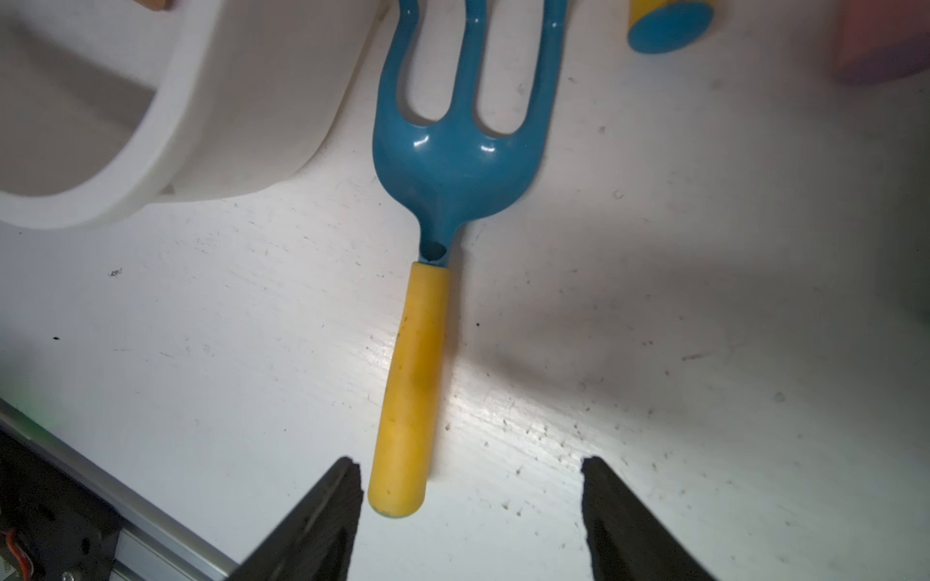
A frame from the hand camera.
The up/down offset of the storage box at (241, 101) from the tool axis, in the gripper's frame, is 91mm up.
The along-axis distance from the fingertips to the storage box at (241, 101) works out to 34mm.
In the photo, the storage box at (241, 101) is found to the left of the gripper.
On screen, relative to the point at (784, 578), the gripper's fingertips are higher.
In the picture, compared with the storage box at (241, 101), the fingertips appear lower.
